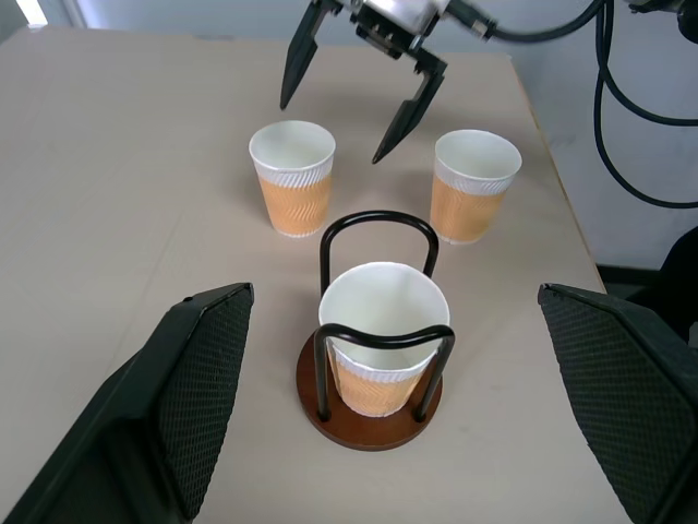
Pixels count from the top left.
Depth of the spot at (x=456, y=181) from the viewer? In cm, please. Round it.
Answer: It's about 35 cm away.
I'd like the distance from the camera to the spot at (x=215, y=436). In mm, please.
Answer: Looks like 78 mm.
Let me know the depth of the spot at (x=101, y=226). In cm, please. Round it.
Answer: That's 40 cm.
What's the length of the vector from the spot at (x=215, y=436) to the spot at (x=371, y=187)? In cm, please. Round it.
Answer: 38 cm or so.
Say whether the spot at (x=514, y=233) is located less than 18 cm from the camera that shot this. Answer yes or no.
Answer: No
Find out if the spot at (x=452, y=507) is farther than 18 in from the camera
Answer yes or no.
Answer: No
